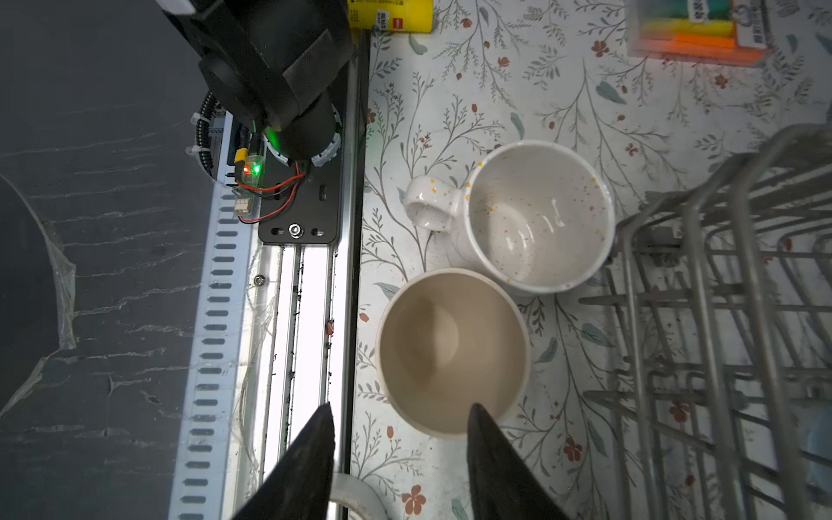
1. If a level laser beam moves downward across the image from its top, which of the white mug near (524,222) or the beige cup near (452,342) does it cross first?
the white mug
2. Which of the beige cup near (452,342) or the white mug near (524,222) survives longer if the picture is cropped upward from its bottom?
the white mug
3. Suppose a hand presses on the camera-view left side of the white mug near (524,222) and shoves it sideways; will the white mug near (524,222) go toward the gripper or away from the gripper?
away from the gripper
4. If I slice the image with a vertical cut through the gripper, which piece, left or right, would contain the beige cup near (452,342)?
right
